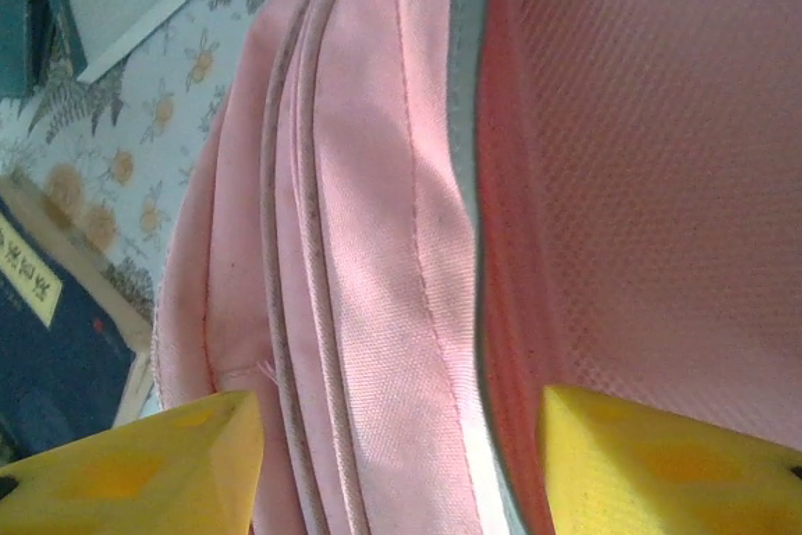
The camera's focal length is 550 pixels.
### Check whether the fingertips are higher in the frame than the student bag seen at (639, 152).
No.

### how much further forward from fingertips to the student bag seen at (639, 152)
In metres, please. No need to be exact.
The student bag seen at (639, 152) is 0.04 metres ahead.

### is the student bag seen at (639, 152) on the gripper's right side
yes

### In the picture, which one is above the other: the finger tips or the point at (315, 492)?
In the picture, the finger tips are above the point at (315, 492).

